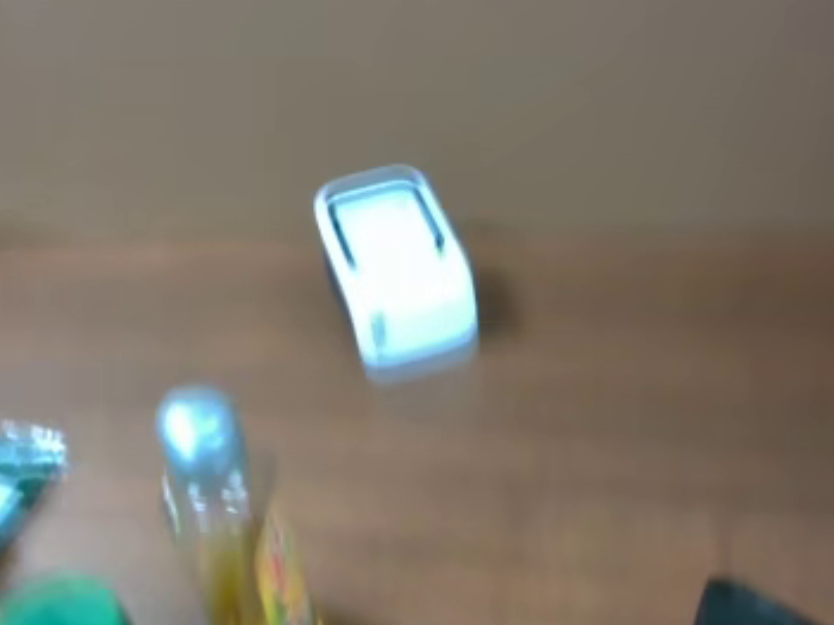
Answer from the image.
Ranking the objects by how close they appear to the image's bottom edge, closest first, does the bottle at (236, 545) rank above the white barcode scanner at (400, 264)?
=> Yes.
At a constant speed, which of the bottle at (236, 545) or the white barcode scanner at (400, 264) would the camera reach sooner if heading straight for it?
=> The bottle.
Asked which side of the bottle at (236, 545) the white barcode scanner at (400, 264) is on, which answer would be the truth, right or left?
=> Right.
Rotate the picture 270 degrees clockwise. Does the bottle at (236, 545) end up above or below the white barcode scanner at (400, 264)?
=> Below.
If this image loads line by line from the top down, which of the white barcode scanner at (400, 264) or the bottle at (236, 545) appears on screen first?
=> The white barcode scanner.
